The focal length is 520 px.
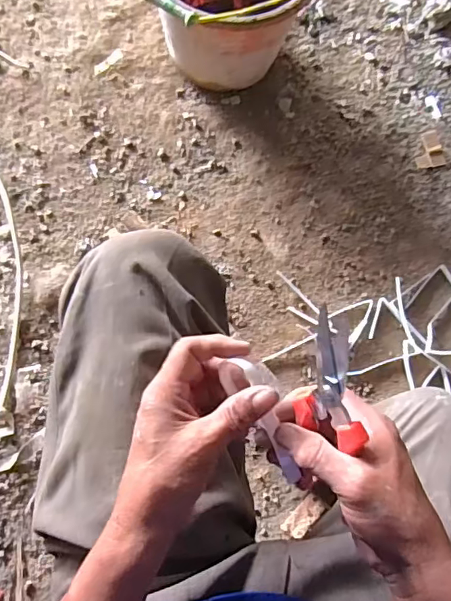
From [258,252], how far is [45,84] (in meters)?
0.477

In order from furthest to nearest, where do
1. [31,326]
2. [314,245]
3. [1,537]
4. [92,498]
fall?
[314,245] > [31,326] > [1,537] > [92,498]

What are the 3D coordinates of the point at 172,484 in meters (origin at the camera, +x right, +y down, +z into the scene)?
(-0.035, 0.121, 0.330)

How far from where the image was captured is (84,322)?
0.463 metres

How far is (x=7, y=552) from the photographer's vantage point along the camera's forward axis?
2.216ft

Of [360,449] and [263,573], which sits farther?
[263,573]

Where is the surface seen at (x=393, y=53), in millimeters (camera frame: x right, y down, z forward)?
(300, -441, 968)

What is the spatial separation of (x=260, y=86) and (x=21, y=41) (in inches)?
17.03

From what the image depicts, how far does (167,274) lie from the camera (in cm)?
46.4

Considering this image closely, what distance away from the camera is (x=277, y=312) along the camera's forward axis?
83.7cm

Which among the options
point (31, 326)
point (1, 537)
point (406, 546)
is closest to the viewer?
point (406, 546)

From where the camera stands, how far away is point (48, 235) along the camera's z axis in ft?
2.719

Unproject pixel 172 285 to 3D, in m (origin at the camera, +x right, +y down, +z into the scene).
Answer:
(-0.048, -0.013, 0.461)

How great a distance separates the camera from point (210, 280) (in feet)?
1.665

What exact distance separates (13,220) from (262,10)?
48.1cm

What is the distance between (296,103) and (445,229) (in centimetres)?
33.5

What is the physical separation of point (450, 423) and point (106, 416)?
0.450m

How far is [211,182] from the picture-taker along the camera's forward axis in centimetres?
88.6

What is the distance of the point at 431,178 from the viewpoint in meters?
0.902

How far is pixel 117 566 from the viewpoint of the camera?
0.322 m

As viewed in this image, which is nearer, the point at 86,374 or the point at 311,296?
the point at 86,374

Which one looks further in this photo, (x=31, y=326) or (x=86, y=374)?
(x=31, y=326)

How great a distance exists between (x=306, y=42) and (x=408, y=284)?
48.1 centimetres
